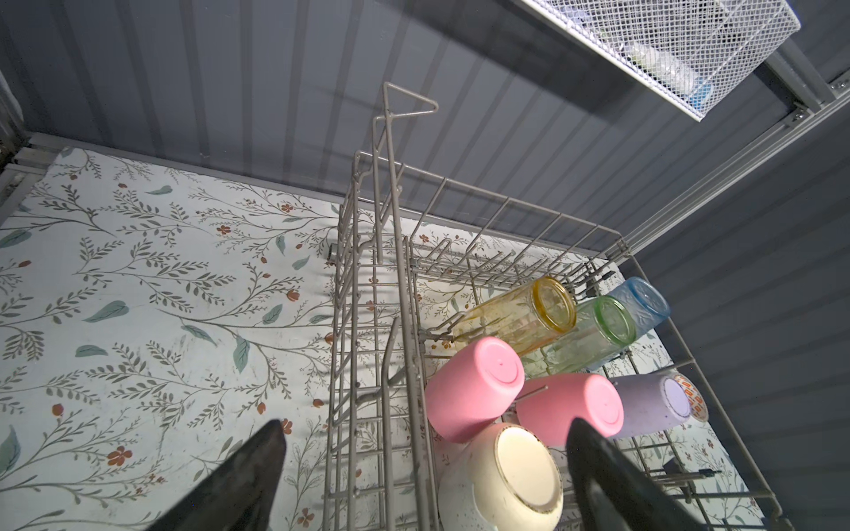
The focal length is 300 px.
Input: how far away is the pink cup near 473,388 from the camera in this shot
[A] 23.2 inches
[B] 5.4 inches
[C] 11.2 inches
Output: C
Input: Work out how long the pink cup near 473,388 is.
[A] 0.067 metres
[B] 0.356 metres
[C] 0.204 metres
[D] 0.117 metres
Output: D
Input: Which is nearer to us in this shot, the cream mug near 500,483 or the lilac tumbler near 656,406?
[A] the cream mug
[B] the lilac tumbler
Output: A
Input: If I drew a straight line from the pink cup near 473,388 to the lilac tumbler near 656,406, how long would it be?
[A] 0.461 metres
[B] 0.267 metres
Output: B
